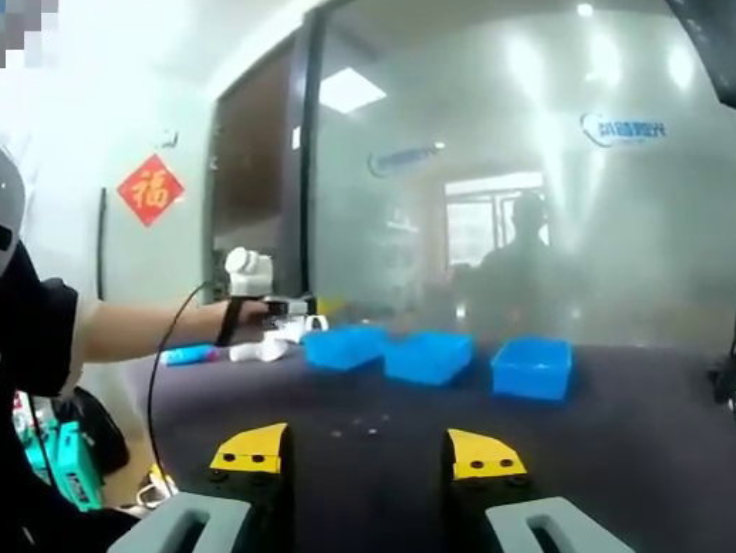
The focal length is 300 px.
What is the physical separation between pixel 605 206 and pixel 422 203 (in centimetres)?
49.1

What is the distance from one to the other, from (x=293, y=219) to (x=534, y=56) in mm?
972

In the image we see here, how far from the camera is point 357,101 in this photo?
94.1 cm

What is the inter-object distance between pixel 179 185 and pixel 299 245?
1.120 metres

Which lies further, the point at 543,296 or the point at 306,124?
the point at 306,124

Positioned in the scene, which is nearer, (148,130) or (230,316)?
(230,316)

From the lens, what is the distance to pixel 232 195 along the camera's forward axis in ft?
5.171

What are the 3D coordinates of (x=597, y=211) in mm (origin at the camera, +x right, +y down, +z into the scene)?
(525, -157, 535)

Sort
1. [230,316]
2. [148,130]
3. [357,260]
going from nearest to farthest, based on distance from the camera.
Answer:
[230,316], [357,260], [148,130]

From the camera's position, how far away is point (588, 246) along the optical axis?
1.819 ft

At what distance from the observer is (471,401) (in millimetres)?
369

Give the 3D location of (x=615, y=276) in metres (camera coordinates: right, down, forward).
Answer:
(0.562, -0.007, 0.515)

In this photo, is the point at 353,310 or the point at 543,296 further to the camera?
the point at 353,310

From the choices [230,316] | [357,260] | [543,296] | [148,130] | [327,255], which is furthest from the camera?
[148,130]

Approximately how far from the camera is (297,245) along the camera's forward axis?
41.88 inches

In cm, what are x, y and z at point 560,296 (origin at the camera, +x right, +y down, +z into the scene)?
(45.0, 4.2, 60.2)

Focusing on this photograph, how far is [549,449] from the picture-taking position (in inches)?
8.67

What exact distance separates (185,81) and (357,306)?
1939 millimetres

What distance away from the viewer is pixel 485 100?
26.63 inches

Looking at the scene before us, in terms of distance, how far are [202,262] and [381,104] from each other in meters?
1.404

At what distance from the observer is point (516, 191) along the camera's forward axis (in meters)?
0.655

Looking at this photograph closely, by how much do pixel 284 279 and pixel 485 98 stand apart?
0.912 m

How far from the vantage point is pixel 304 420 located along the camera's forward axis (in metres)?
0.336
